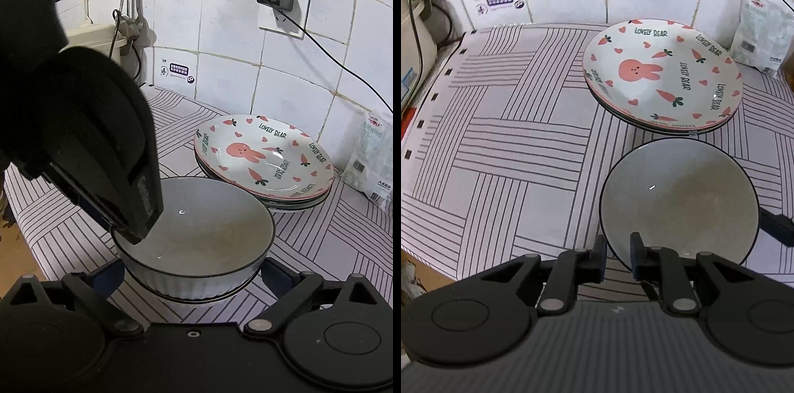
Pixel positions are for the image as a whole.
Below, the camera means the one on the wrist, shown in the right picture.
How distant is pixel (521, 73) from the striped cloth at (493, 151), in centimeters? 13.9 centimeters
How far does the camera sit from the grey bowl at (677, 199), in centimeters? 17.2 centimeters
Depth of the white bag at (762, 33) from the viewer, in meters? 0.206 meters
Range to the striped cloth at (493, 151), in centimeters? 27.2 centimeters
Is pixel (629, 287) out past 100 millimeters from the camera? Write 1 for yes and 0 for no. 1
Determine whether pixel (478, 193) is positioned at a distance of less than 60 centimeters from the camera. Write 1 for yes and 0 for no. 1
